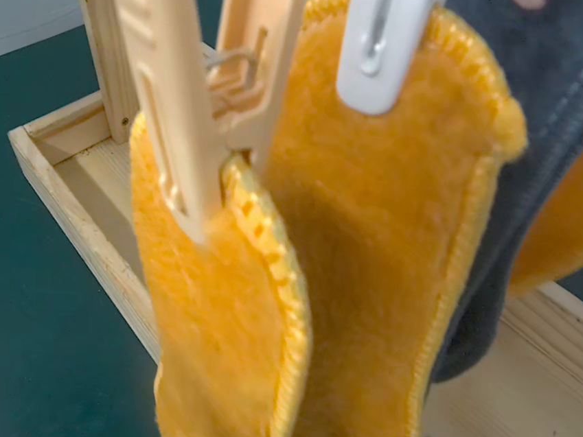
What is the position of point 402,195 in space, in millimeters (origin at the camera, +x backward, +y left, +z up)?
(-109, -23, 5)

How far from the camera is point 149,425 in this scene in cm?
31.3

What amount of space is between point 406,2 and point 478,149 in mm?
29

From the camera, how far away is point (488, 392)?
37.0cm

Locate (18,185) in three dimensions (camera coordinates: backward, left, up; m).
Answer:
(-0.432, 0.281, 0.032)

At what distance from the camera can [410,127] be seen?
10.2 cm

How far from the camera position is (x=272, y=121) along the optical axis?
90 mm

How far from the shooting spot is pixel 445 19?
9.1cm

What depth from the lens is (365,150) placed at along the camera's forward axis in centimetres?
10.9

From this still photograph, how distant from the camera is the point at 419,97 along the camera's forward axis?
98 millimetres

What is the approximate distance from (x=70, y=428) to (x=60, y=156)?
0.852 ft

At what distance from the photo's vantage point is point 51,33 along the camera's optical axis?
64.1 centimetres

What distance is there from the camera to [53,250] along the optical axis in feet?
1.283

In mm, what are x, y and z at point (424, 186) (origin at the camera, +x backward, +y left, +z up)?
(-105, -27, 7)
